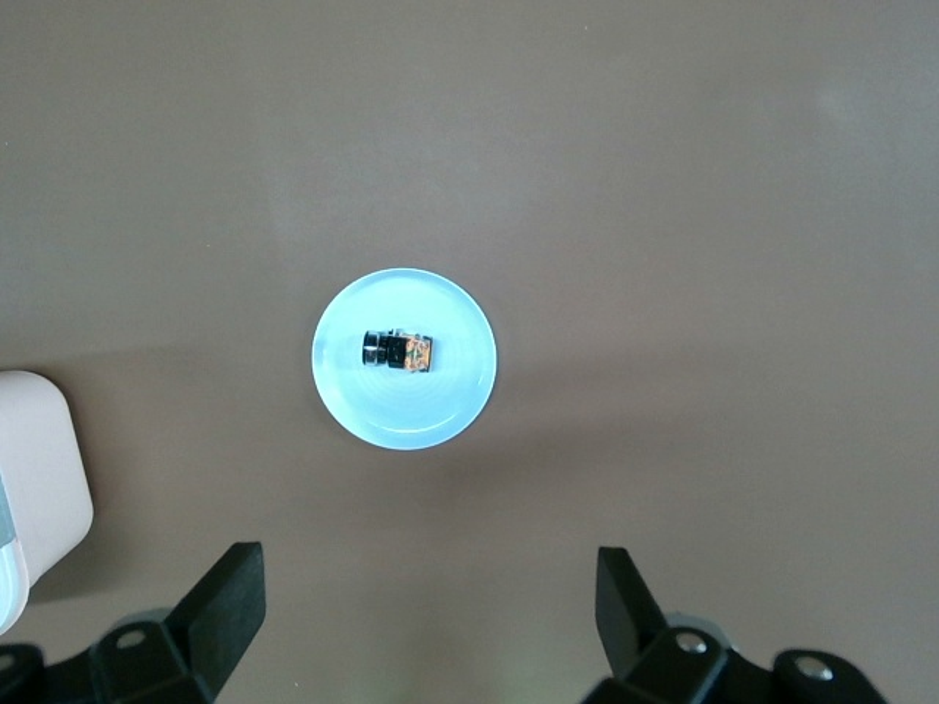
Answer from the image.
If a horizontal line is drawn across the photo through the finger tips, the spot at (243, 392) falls above it.
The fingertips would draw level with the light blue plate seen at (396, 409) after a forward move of 423 millimeters.
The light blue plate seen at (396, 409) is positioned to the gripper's left.
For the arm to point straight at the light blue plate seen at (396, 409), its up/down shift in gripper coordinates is 47 millimeters down.
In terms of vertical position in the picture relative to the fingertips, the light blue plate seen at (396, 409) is further up.
